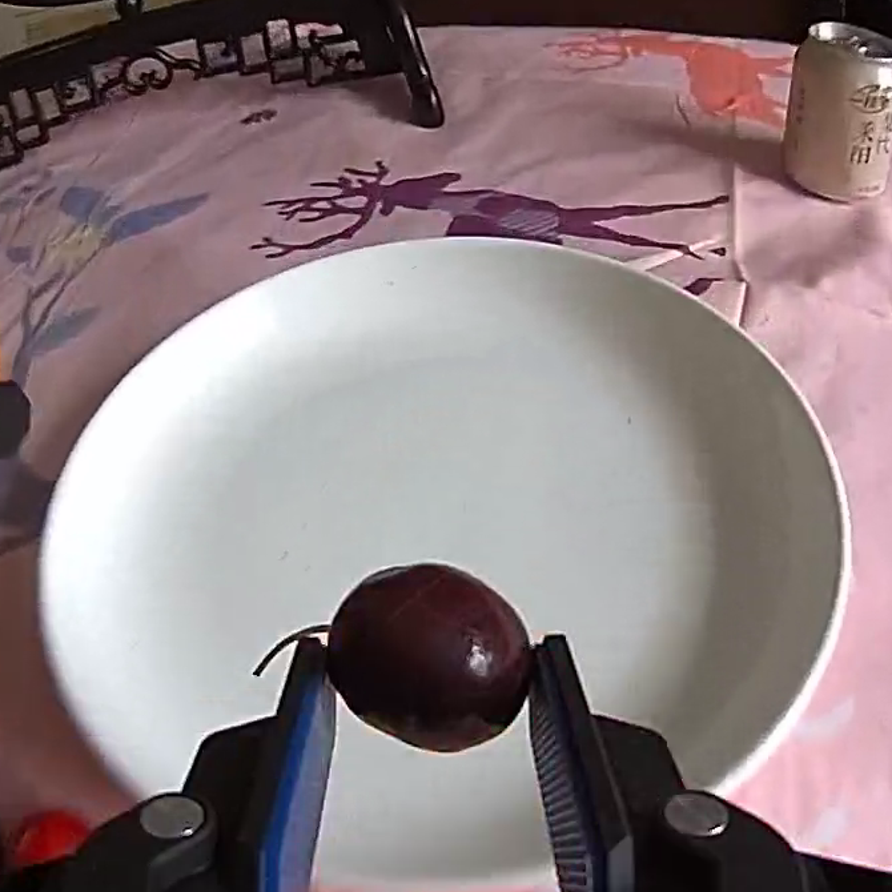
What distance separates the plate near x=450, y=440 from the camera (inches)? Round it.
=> I'd say 12 inches.
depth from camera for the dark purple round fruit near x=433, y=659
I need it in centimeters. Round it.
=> Depth: 11 centimeters.
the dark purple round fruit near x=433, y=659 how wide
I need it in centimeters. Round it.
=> Somewhere near 3 centimeters.
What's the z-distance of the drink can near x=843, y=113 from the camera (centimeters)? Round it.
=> Depth: 37 centimeters.
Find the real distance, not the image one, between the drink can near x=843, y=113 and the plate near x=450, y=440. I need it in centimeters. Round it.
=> The distance is about 28 centimeters.
